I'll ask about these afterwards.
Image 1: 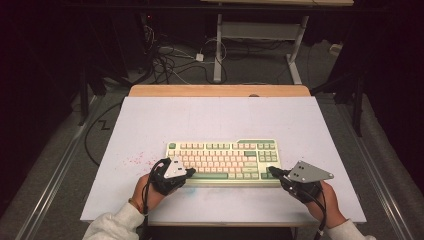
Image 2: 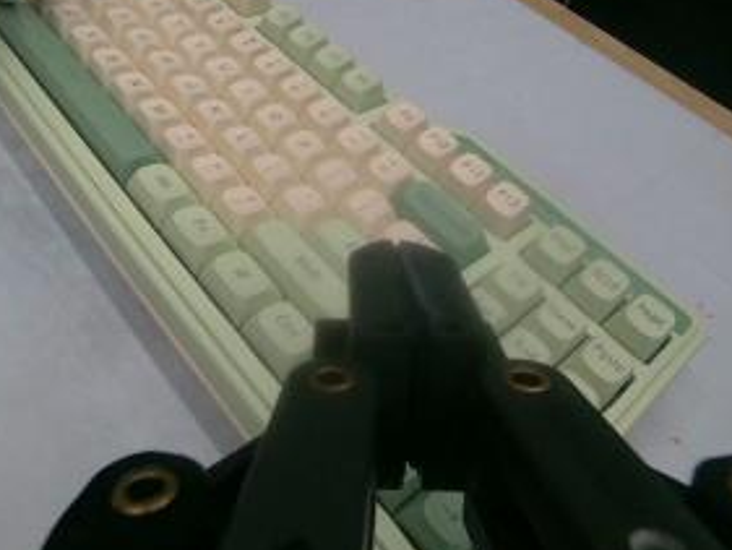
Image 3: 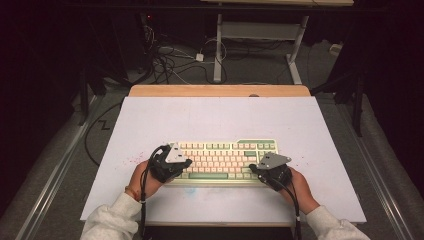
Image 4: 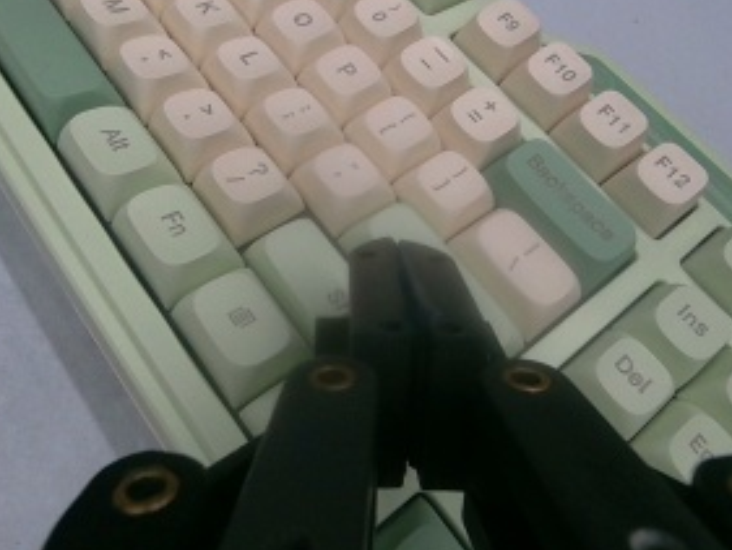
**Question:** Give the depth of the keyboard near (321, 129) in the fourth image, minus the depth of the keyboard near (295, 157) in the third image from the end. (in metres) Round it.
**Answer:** -0.09

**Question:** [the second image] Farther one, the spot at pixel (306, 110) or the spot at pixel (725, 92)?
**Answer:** spot at pixel (725, 92)

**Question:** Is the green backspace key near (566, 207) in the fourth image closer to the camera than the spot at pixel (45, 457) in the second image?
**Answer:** Yes.

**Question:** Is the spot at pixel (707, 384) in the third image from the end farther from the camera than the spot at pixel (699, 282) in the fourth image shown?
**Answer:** Yes.

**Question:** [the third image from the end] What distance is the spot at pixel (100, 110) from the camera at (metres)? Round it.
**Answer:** 0.21

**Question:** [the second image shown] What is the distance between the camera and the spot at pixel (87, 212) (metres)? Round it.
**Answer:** 0.20

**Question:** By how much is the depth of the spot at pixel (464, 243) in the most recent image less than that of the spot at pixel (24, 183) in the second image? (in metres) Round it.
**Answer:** 0.09

